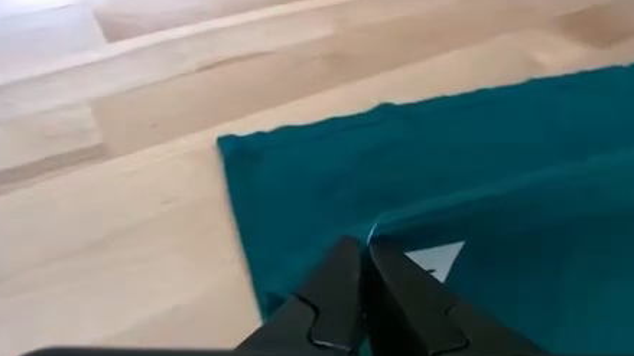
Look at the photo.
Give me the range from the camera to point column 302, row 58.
33.2cm
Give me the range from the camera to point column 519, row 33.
38.7cm
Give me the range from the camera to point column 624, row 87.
36.6cm
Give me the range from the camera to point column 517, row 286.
25.5cm
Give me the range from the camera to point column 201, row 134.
28.1cm
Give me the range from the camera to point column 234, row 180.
26.6cm
